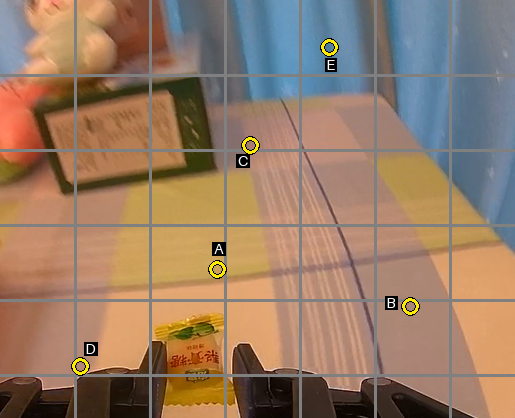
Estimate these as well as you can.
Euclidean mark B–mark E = 558 millimetres
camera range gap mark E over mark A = 360 millimetres
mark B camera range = 328 millimetres
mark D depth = 300 millimetres
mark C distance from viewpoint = 568 millimetres
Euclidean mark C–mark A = 235 millimetres
